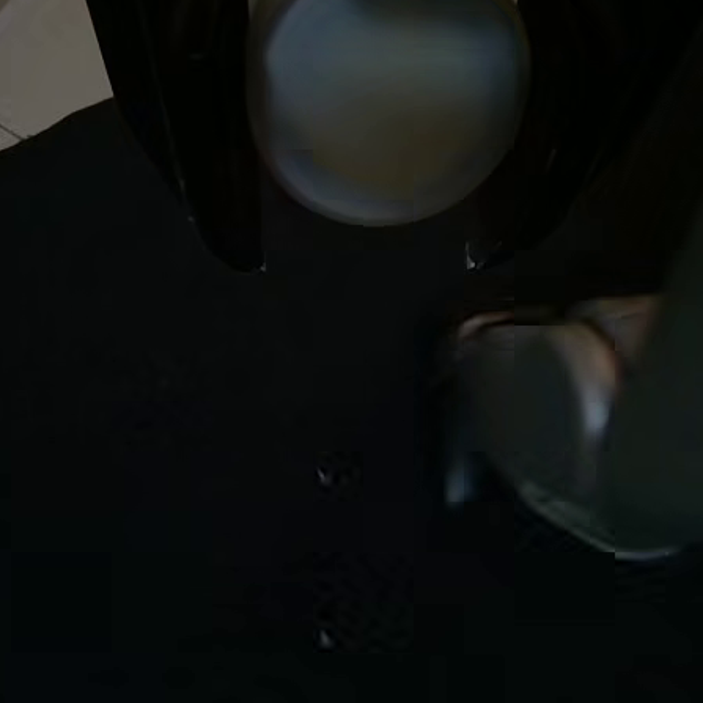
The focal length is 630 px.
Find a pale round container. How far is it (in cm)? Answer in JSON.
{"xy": [387, 74], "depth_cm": 7.7}
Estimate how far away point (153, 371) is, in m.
0.580
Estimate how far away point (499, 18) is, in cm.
7.3
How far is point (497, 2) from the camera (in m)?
0.073
